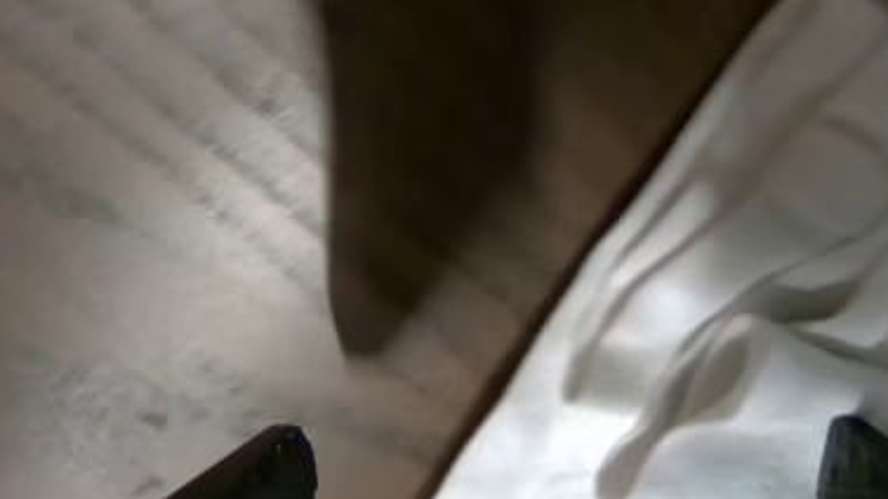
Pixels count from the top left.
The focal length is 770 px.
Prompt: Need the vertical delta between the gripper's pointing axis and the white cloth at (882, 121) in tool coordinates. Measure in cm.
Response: 4.4 up

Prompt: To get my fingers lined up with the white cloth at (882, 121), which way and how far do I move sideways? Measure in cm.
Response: 3.5 right

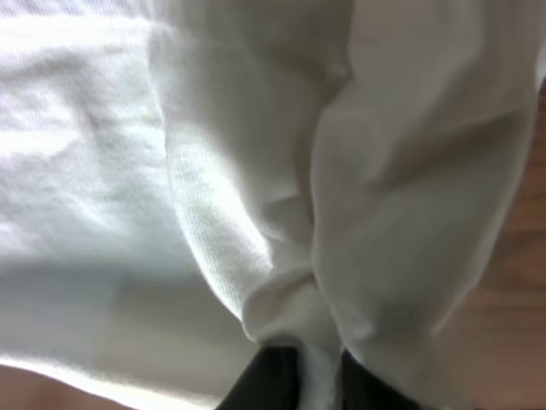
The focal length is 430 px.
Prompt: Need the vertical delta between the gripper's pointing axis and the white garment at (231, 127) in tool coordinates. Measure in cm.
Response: 4.4 up

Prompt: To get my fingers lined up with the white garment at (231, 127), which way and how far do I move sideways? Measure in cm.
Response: 2.1 left

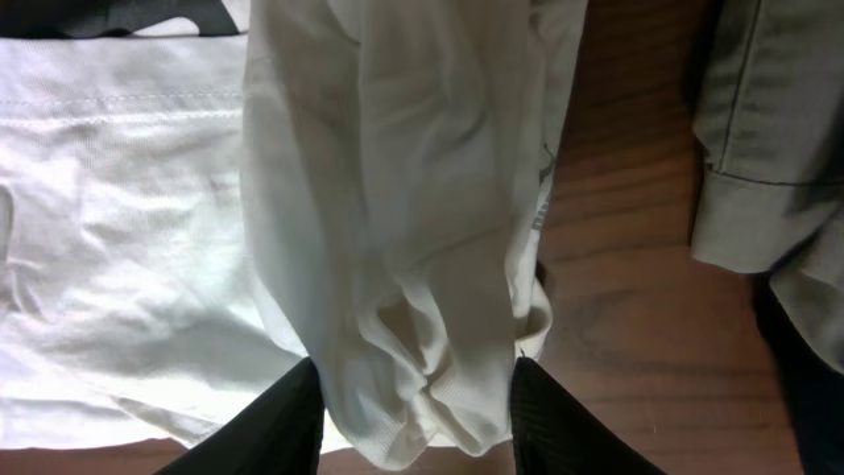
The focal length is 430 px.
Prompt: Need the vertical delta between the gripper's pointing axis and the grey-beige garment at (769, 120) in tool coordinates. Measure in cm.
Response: 5.3 up

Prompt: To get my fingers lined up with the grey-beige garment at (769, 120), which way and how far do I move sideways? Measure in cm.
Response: 8.7 right

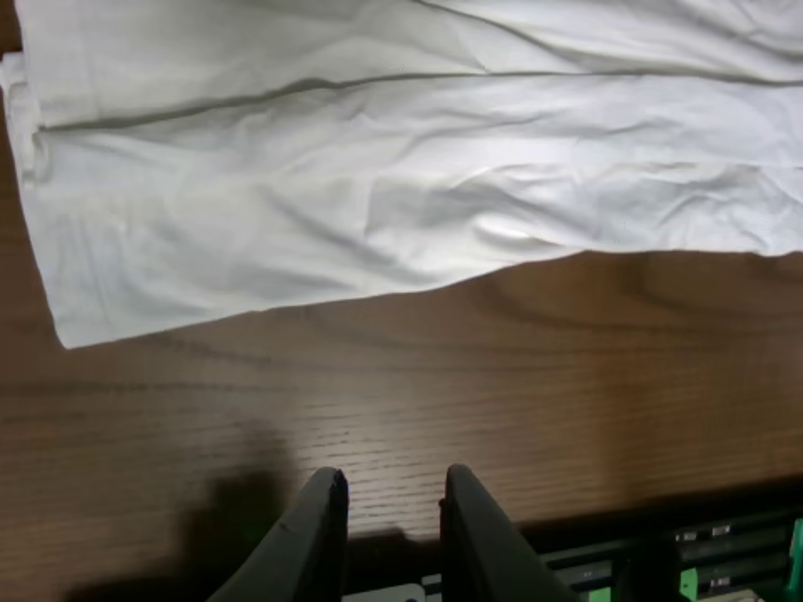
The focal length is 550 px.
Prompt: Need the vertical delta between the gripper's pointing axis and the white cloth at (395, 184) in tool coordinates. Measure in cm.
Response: 0.3 up

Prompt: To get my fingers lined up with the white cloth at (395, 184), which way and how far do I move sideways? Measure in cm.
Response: 0.7 right

